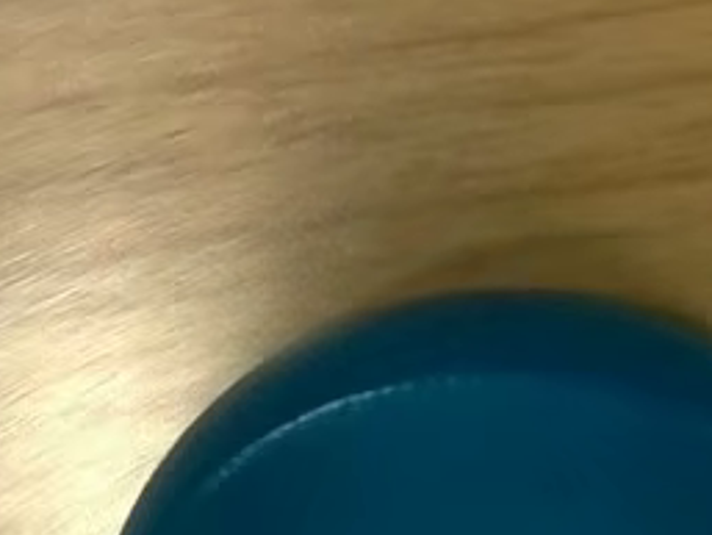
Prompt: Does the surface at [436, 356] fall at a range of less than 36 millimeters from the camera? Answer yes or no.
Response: No.

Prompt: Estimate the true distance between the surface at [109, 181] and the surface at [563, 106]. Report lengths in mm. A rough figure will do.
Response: Approximately 39 millimeters.

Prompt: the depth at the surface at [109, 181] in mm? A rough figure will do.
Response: Approximately 97 millimeters.

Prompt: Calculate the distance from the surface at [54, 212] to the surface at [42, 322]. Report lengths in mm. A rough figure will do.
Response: Approximately 10 millimeters.

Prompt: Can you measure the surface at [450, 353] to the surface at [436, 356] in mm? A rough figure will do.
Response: Approximately 1 millimeter.

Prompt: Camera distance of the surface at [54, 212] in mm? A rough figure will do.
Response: Approximately 98 millimeters.

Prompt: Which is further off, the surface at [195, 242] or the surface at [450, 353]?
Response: The surface at [195, 242].

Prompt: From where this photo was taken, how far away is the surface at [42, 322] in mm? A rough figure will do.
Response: Approximately 100 millimeters.

